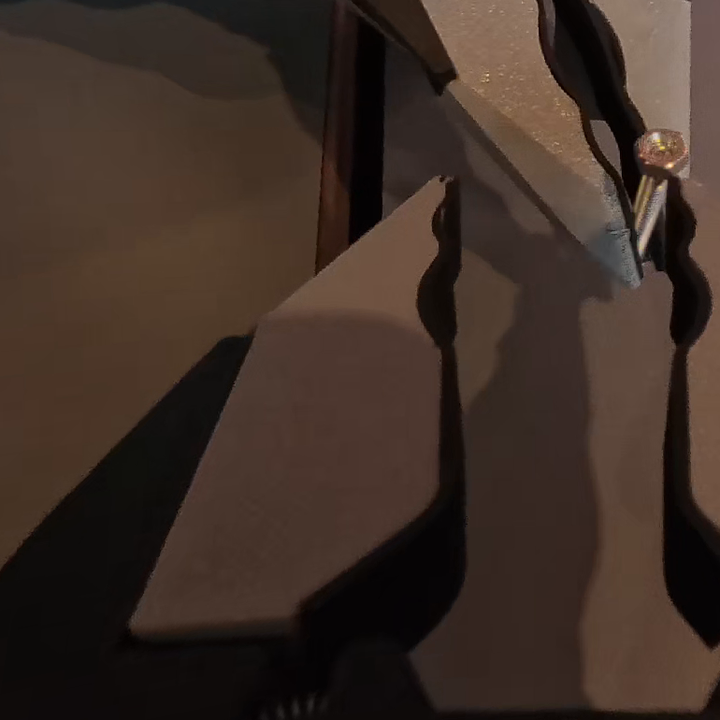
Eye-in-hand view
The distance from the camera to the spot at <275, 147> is 266mm.
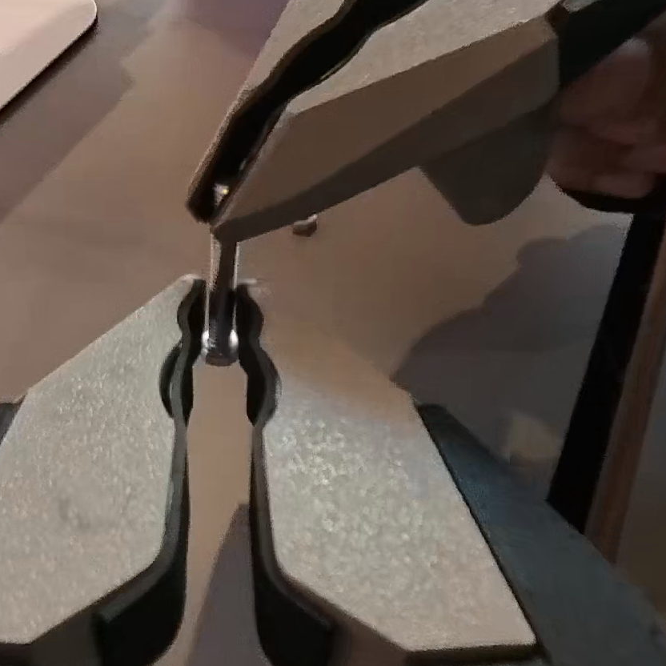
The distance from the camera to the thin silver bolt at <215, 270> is 135mm.
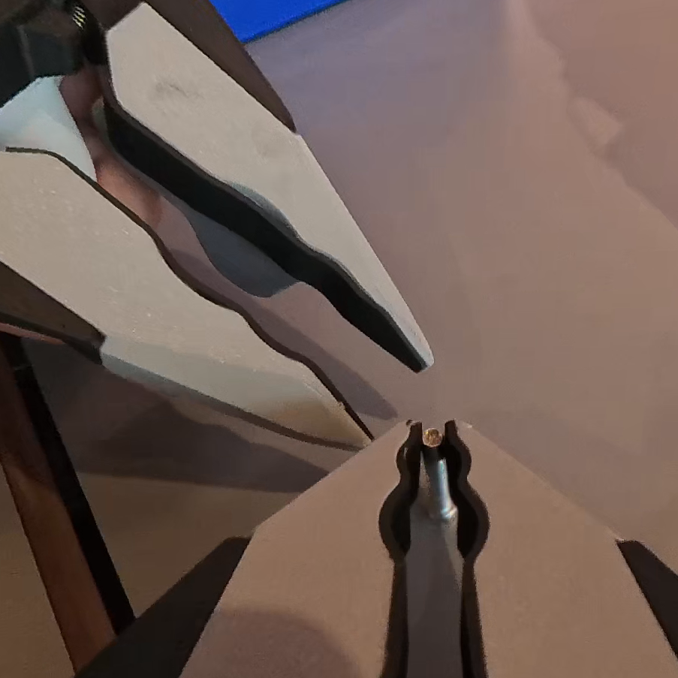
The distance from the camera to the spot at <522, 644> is 68mm.
